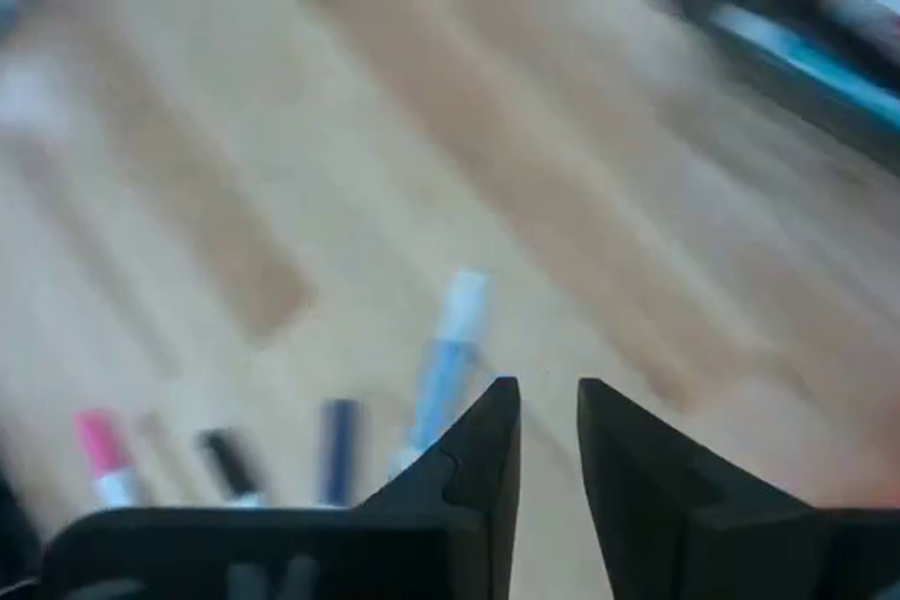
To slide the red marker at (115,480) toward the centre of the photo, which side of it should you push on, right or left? Left.
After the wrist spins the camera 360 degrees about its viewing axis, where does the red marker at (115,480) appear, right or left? Left.
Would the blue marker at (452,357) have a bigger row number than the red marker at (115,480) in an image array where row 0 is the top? No.
